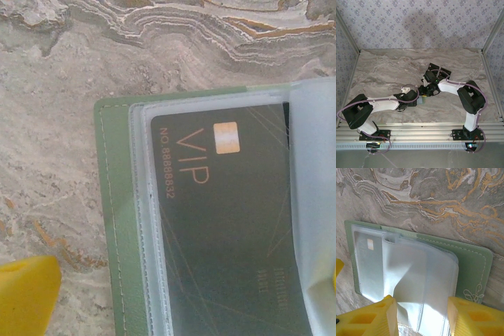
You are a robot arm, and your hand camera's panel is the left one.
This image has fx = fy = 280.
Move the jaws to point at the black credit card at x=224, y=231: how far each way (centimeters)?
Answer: right: 1.0, up: 1.0
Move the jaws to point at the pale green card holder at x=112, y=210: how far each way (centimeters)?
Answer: left: 3.1, up: 1.5
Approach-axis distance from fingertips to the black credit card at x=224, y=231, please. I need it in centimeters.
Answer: 0.9
